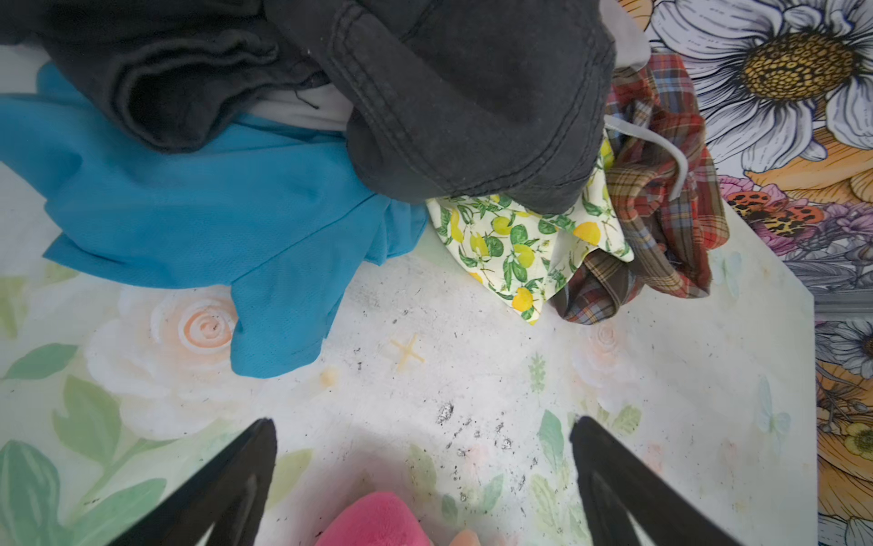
Q1. Which side of the turquoise cloth at pixel [188, 212] is the dark grey garment at pixel [462, 94] on in the image, left or right?
A1. right

Q2. In the camera image, is the turquoise cloth at pixel [188, 212] up or down from the dark grey garment at pixel [462, 94]?
A2. down

